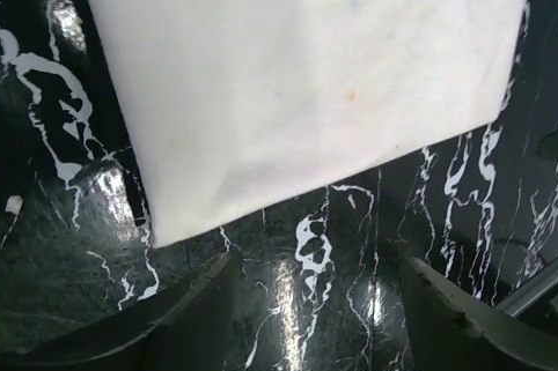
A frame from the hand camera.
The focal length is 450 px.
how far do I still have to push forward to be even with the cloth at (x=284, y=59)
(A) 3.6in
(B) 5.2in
(A)
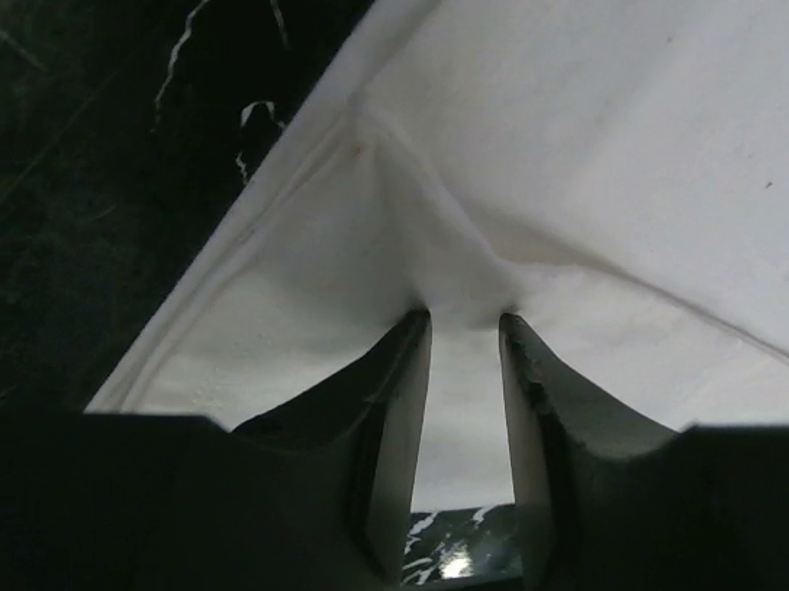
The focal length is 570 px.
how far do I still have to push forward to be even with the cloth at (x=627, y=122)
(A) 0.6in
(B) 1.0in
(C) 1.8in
(B)
